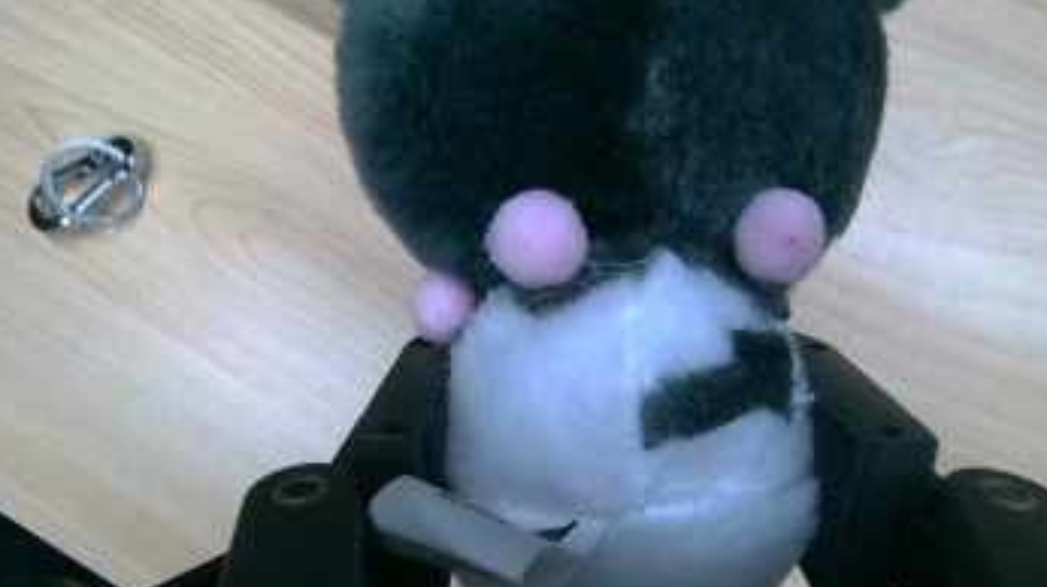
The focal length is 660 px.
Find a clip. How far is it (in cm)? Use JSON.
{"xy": [89, 180], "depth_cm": 24.4}
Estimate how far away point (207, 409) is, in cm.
24.2
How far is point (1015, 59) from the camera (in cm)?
21.9
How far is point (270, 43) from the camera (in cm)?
24.0
